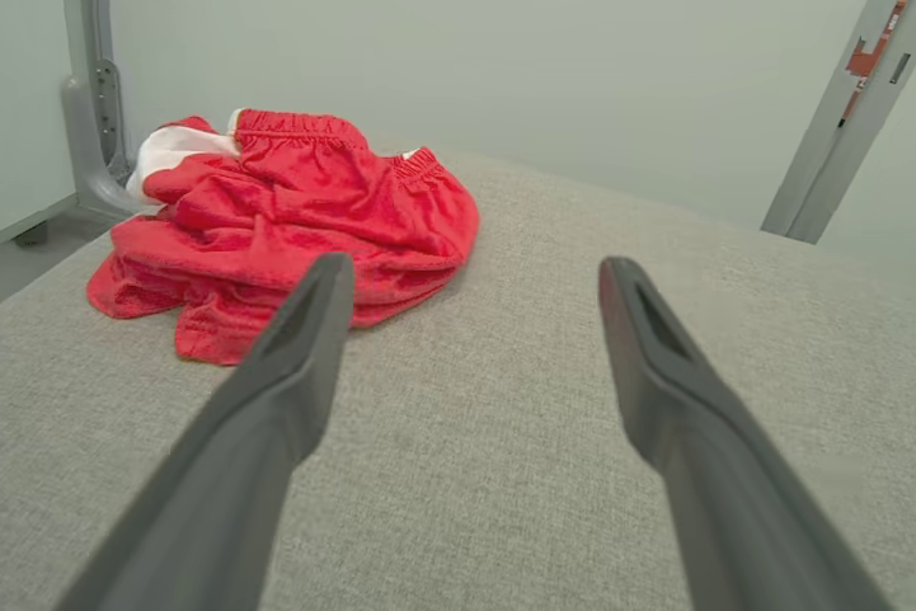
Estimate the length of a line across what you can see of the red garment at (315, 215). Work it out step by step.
Actual size: about 21.7 cm
Edge pixels: (93, 277), (454, 177)
Size in pixels = sqrt((454 - 93)^2 + (277 - 177)^2) = 375 px
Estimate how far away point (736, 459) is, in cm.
6.8
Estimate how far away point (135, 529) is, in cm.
6.1
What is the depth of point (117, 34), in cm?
90.1
